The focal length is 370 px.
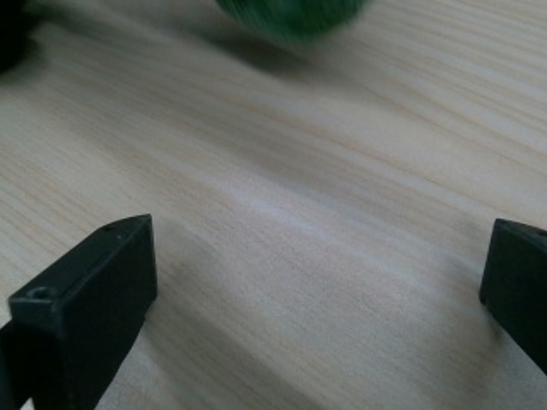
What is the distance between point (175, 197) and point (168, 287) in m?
0.029

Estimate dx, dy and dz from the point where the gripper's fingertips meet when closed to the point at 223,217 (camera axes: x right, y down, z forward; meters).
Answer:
(-0.026, -0.003, 0.001)

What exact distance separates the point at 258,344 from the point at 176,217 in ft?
0.146

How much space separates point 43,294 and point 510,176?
12.9cm

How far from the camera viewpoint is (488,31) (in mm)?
150

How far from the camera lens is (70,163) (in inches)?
4.86

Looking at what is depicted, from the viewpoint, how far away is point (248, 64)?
0.470ft

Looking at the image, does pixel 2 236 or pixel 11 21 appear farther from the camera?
pixel 11 21

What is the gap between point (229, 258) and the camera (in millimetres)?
107

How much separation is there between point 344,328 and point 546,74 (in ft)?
0.412

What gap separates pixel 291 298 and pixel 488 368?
52 millimetres

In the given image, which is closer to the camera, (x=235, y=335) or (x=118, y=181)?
(x=235, y=335)

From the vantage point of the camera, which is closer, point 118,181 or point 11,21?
point 118,181

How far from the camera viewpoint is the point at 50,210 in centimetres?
11.5

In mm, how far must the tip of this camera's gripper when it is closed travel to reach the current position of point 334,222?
7

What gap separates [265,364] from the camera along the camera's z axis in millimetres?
93

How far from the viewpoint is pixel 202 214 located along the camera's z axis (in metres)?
0.114

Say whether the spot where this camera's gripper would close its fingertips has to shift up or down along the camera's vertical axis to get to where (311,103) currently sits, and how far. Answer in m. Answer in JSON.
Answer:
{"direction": "up", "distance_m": 0.043}

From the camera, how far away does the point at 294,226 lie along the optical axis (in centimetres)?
11.1

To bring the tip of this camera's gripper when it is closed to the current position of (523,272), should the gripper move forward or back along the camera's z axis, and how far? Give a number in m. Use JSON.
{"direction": "back", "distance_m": 0.039}

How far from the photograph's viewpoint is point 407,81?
0.452 ft

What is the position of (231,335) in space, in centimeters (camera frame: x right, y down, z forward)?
(-1.1, 3.4, 9.7)

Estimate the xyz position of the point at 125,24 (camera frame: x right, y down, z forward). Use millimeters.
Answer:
(-62, -75, 156)

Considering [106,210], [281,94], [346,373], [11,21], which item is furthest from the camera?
[11,21]

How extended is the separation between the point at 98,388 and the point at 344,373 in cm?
5.6

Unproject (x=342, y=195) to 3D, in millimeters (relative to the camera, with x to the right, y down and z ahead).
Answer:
(22, -3, 116)

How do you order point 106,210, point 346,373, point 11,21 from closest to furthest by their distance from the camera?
point 346,373 < point 106,210 < point 11,21
